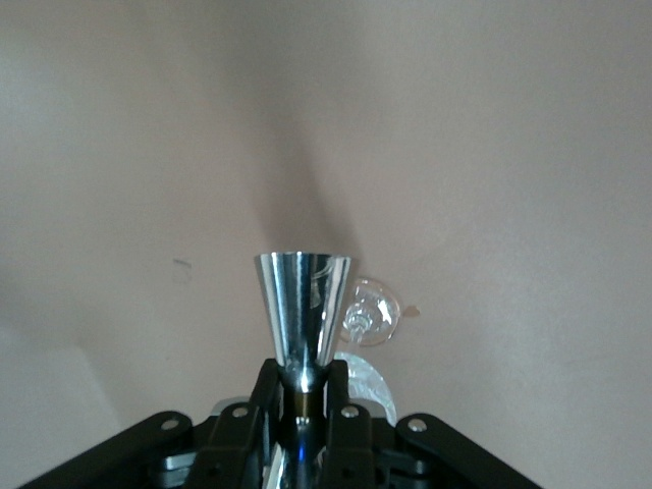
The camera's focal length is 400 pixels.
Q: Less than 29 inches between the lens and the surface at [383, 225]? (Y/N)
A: Y
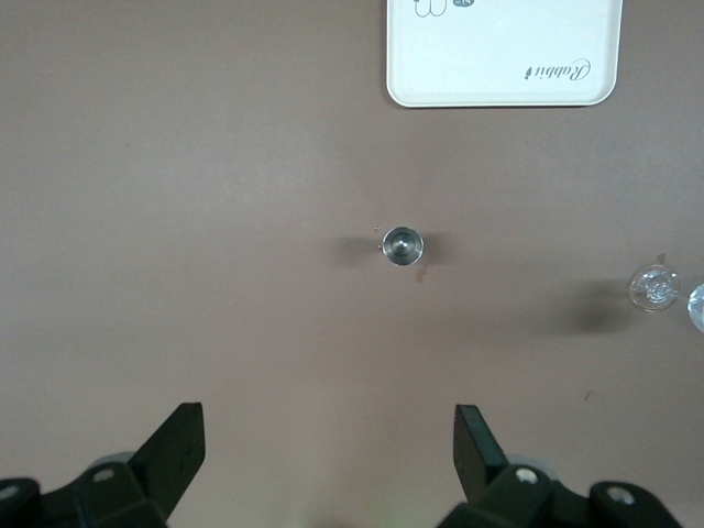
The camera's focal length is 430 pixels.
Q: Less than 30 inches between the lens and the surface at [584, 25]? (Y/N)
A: Y
